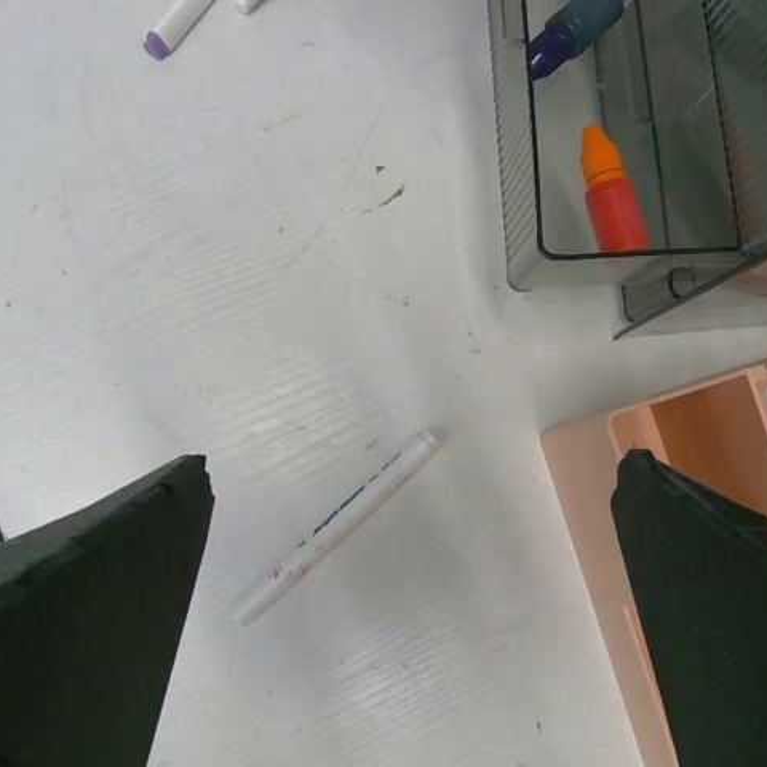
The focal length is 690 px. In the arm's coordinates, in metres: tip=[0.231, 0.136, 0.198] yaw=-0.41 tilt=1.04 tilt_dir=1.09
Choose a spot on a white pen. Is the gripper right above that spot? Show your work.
White pen: pixel (373, 494)
Spot straight below the gripper: (370, 488)
Error right in the picture ≈ 0.001 m
Error up in the picture ≈ -0.003 m
Picture right, in the arm's axes = (cos(yaw), sin(yaw)) = (cos(-0.41), sin(-0.41)) = (0.917, -0.399)
Picture up, in the arm's axes = (-sin(yaw), cos(yaw)) = (0.399, 0.917)
Move = error right · picture right + error up · picture up = 0.001 · (0.917, -0.399) + (-0.003) · (0.399, 0.917) = (0.000, -0.003) m
New position = tip + move = (0.231, 0.136) + (0.000, -0.003) = (0.231, 0.133) m
Length of the move = √(0.000² + (-0.003)²) = 0.003 m
Lined up (within 0.02 m)? 0.003 < 0.02, so yes
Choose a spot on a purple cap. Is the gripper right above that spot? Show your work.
Purple cap: pixel (155, 47)
Spot straight below the gripper: (370, 488)
Error right in the picture ≈ -0.111 m
Error up in the picture ≈ 0.221 m
Picture right, in the arm's axes = (cos(yaw), sin(yaw)) = (cos(-0.41), sin(-0.41)) = (0.917, -0.399)
Picture up, in the arm's axes = (-sin(yaw), cos(yaw)) = (0.399, 0.917)
Move = error right · picture right + error up · picture up = -0.111 · (0.917, -0.399) + 0.221 · (0.399, 0.917) = (-0.014, 0.247) m
New position = tip + move = (0.231, 0.136) + (-0.014, 0.247) = (0.217, 0.383) m
Length of the move = √((-0.014)² + 0.247²) = 0.247 m
Lined up (within 0.02 m)? 0.247 ≥ 0.02, so no
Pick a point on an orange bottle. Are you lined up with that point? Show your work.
Orange bottle: pixel (612, 195)
Spot straight below the gripper: (370, 488)
Error right in the picture ≈ 0.096 m
Error up in the picture ≈ 0.119 m
Picture right, in the arm's axes = (cos(yaw), sin(yaw)) = (cos(-0.41), sin(-0.41)) = (0.917, -0.399)
Picture up, in the arm's axes = (-sin(yaw), cos(yaw)) = (0.399, 0.917)
Move = error right · picture right + error up · picture up = 0.096 · (0.917, -0.399) + 0.119 · (0.399, 0.917) = (0.136, 0.071) m
New position = tip + move = (0.231, 0.136) + (0.136, 0.071) = (0.367, 0.207) m
Length of the move = √(0.136² + 0.071²) = 0.153 m
Lined up (within 0.02 m)? 0.153 ≥ 0.02, so no
